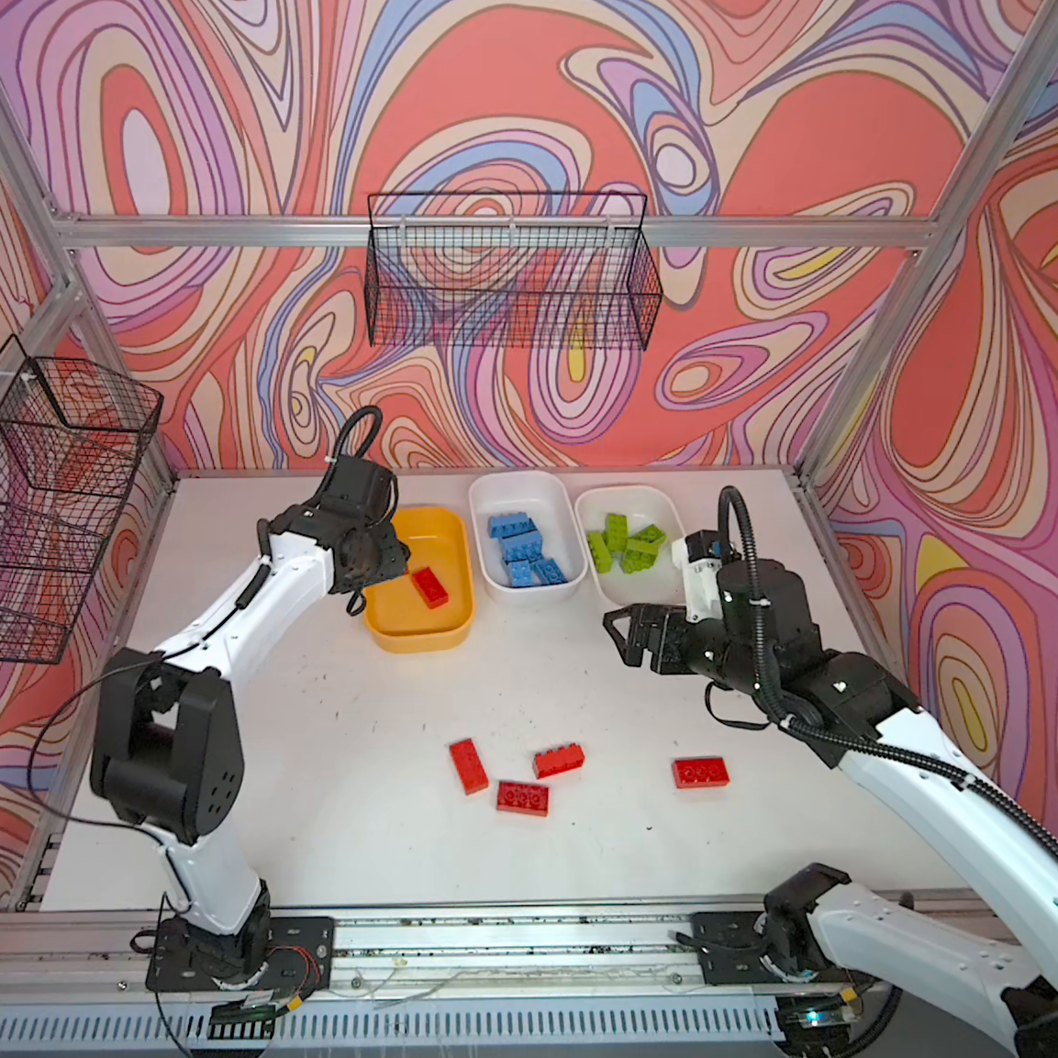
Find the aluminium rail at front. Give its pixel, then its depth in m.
(408, 983), 0.737 m
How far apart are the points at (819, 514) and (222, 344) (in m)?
1.10
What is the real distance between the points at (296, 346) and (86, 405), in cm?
32.5
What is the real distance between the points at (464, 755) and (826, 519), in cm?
82.7
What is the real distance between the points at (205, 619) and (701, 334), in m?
0.90
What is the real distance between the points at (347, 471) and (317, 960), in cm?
53.3
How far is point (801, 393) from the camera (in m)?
1.17
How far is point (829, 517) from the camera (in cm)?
124.2
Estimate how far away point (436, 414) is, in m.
1.20
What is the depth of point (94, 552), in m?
0.73
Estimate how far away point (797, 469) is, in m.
1.28
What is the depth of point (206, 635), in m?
0.51
